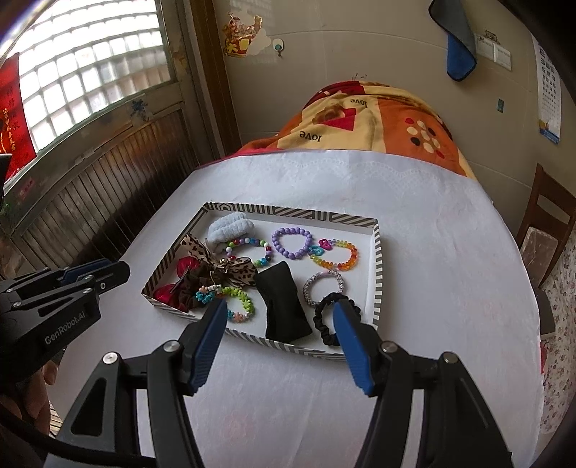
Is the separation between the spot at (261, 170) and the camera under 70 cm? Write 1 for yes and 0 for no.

1

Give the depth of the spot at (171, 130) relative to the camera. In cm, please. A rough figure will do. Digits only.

57

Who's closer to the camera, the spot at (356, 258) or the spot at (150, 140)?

spot at (356, 258)

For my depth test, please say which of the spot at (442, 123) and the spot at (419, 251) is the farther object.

spot at (442, 123)

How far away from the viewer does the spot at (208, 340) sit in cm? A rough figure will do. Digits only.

9

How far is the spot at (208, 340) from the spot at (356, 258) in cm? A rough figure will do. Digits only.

29

